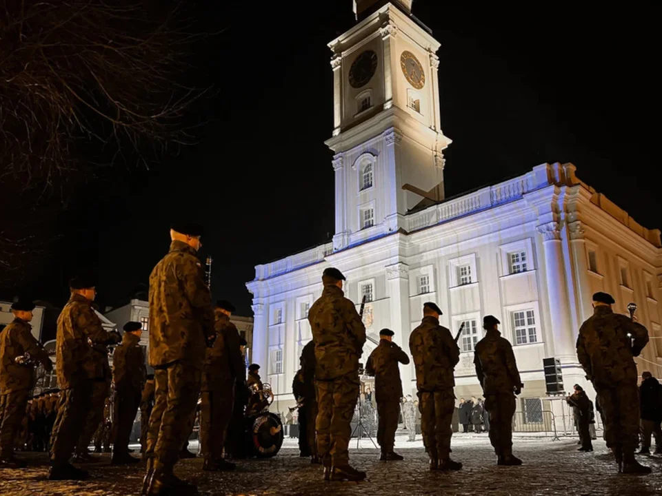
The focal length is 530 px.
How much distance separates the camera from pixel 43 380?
23725 millimetres

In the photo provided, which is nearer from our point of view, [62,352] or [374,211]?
[62,352]

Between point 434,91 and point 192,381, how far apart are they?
33493 mm

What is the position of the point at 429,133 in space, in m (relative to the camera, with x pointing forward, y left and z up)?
(33.55, -6.25, 7.24)

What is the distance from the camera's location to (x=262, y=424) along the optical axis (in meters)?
10.4

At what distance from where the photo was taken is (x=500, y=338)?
8578 millimetres

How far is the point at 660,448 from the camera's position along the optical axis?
372 inches

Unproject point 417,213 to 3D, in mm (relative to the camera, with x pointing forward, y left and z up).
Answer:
(30065, -4895, 1930)

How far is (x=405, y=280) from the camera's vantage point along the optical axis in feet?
96.8

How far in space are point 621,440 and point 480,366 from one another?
2.52 m

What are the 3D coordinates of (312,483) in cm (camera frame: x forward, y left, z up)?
(564, 19, -248)

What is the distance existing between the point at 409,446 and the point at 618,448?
8.73m

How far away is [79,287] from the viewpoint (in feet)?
22.9

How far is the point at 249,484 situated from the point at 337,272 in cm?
262

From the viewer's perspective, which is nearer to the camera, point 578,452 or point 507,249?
point 578,452

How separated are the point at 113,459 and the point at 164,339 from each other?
15.9ft

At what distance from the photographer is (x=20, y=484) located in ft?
18.2

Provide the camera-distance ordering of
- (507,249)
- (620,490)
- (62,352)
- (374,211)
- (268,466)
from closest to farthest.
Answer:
(620,490) → (62,352) → (268,466) → (507,249) → (374,211)

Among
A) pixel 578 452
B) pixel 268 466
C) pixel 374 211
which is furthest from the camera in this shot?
pixel 374 211

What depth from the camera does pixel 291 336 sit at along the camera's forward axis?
35.6 metres

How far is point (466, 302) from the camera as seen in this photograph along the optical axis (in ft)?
88.2

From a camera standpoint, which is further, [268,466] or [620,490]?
[268,466]

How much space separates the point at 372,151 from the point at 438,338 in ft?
84.5
